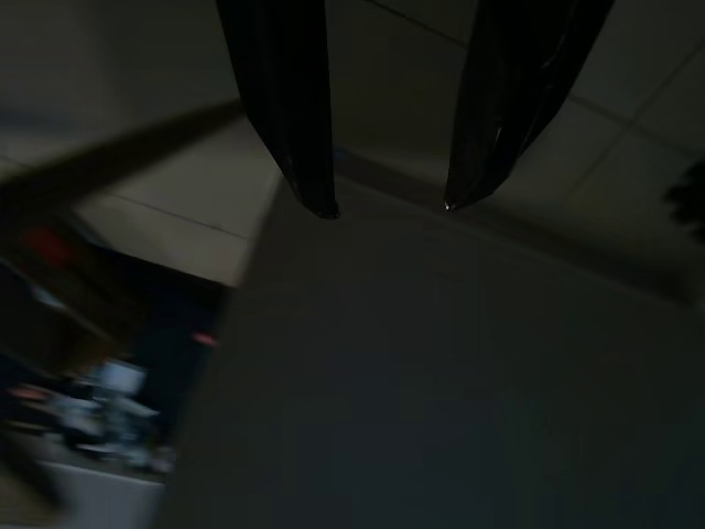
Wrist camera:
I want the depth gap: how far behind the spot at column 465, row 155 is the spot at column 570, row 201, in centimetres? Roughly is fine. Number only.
80

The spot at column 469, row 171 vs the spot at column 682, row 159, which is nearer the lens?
spot at column 469, row 171

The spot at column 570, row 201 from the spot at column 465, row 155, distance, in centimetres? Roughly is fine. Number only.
90

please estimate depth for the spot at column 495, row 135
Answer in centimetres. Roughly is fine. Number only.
8

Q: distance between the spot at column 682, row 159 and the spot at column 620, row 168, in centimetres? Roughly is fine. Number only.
11

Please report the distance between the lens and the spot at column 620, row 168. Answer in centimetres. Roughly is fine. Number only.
85

